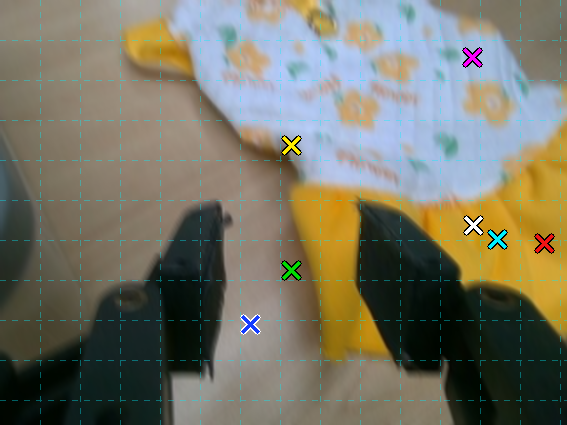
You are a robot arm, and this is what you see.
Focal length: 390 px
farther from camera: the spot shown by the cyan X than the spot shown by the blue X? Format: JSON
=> {"value": true}
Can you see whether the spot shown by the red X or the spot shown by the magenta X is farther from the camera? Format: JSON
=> {"value": "spot shown by the magenta X"}
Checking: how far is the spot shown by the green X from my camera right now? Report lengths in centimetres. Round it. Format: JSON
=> {"value_cm": 18}
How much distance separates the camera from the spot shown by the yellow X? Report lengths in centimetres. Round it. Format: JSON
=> {"value_cm": 20}
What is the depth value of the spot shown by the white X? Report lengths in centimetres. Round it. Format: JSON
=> {"value_cm": 20}
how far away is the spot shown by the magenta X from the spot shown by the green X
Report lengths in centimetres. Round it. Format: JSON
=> {"value_cm": 18}
